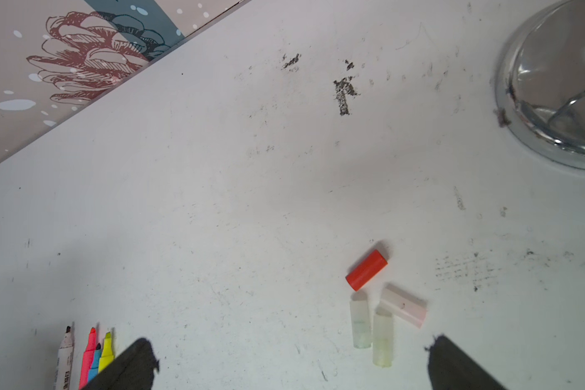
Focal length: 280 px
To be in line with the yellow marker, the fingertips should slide 0.227 metres left.
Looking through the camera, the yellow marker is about 0.351 metres away.
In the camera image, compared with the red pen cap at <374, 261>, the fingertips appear lower.
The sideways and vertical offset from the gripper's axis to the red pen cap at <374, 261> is 0.077 metres right and 0.079 metres down.
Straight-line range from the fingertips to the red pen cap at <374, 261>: 0.175 metres.
